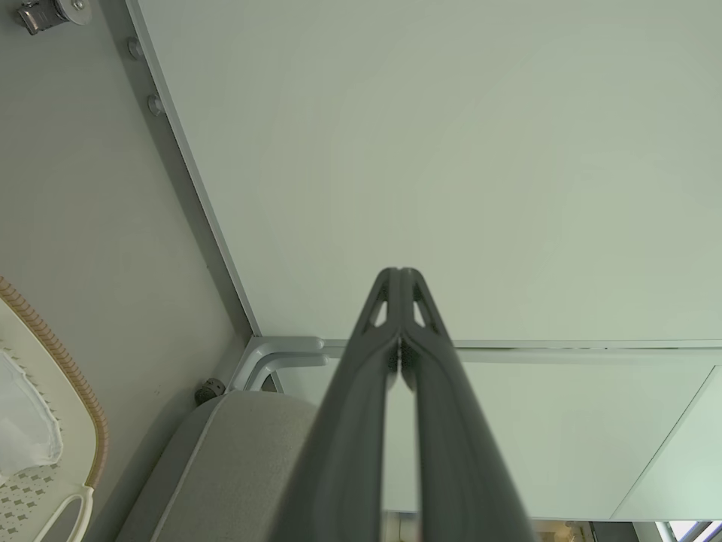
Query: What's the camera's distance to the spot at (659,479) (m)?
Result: ~1.144 meters
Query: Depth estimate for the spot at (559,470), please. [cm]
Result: ~118.3 centimeters
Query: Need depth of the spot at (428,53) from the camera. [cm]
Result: ~52.3 centimeters
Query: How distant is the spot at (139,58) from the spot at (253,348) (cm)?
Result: ~65.4 centimeters
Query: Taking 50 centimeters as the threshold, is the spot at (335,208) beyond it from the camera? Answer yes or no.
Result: yes
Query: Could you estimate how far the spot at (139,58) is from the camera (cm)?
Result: ~65.7 centimeters
